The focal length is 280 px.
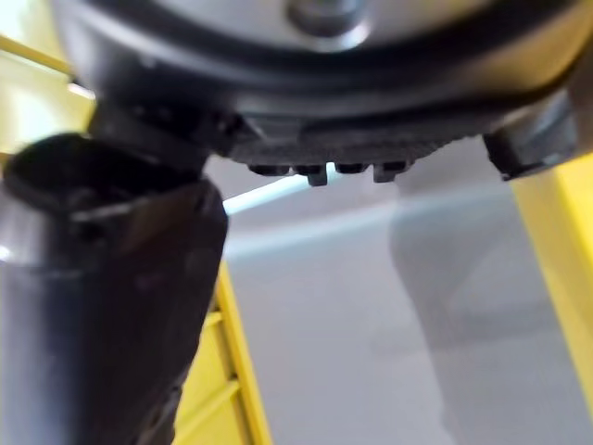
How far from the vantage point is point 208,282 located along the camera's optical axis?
0.230ft

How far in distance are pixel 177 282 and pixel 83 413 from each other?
0.090 ft

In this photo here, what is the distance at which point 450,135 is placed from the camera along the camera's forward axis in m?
0.06

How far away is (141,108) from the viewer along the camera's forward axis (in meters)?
0.05

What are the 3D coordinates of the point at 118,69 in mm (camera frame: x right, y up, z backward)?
(-31, 27, -47)

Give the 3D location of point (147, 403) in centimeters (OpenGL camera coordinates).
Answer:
(-3.6, -4.0, -6.5)

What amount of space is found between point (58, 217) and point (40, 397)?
0.03 metres

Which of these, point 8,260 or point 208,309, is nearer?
point 8,260

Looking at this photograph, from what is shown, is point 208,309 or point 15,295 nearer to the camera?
point 15,295

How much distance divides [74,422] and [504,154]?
0.763 ft

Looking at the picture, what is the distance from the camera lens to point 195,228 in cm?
6.1

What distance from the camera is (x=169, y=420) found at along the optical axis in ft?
0.25

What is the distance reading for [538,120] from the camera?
0.470 feet

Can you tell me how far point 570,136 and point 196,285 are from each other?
0.18 m

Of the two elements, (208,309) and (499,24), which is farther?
(208,309)

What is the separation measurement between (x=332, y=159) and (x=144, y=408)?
0.07 metres

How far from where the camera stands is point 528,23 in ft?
0.14

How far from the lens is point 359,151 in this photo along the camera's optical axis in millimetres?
69

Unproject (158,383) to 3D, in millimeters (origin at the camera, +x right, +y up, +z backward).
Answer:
(-34, -35, -66)

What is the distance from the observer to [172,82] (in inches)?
1.83
